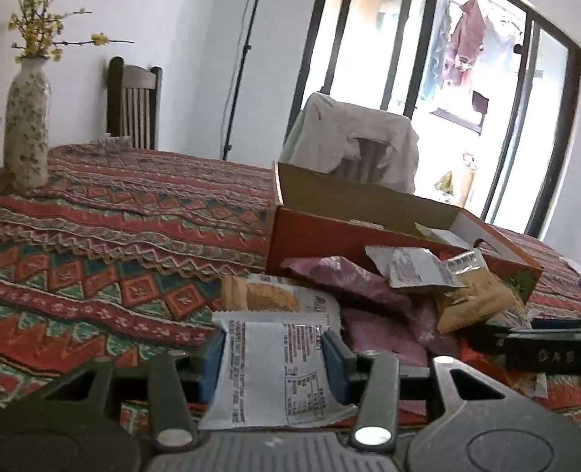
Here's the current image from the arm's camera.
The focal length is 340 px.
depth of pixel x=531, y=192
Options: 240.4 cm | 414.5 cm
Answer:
240.4 cm
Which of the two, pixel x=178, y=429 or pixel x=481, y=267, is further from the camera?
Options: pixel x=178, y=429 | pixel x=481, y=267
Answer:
pixel x=481, y=267
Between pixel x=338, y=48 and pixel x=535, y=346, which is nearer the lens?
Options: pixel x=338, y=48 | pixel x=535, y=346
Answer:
pixel x=535, y=346
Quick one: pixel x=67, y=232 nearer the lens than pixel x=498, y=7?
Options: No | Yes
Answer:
Yes
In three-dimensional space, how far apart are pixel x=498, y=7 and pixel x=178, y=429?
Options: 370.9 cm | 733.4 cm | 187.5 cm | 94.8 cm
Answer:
370.9 cm
